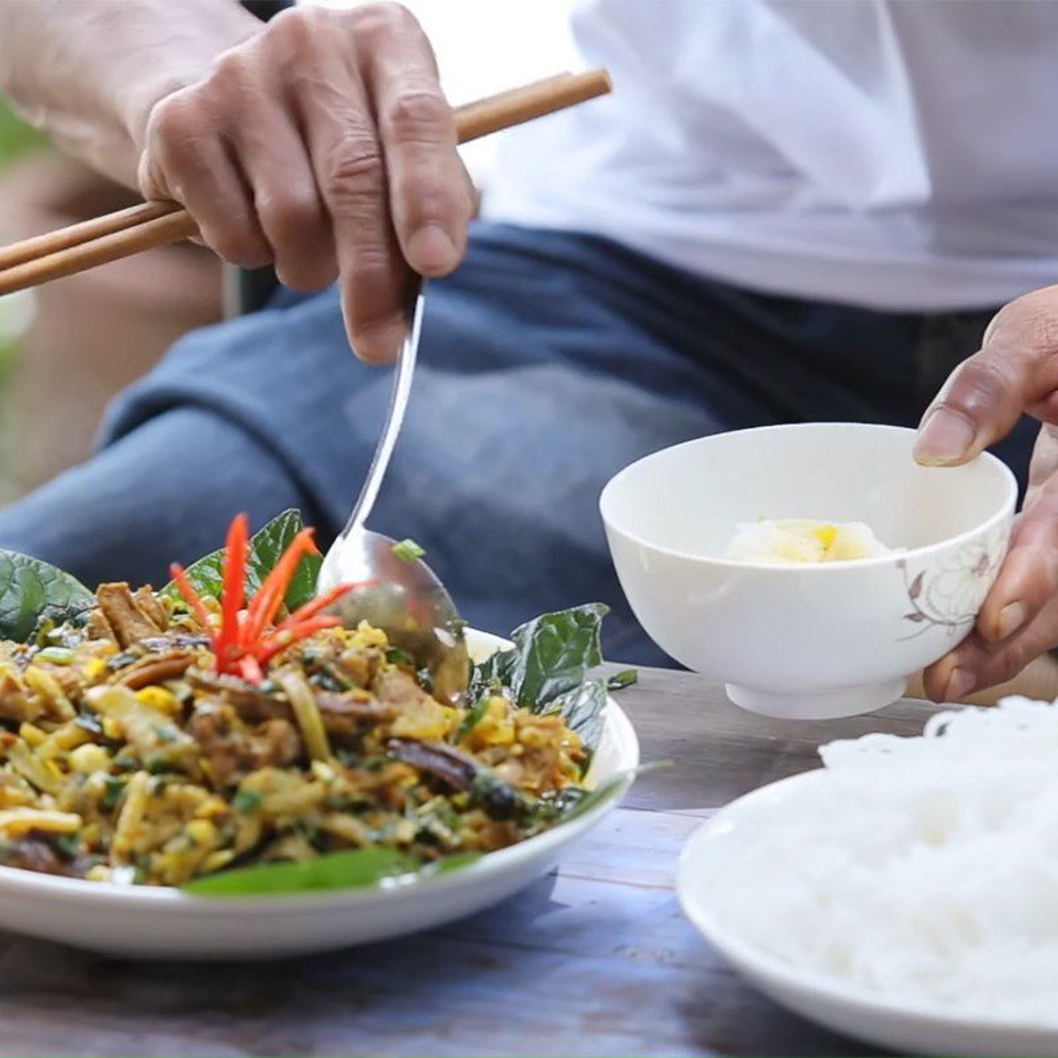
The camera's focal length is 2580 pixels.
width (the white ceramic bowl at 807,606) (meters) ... 0.108
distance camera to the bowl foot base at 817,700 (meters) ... 0.728
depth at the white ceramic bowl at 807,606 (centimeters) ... 69.2
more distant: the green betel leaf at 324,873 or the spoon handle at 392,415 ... spoon handle
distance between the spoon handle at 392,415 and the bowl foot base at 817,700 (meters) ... 0.145
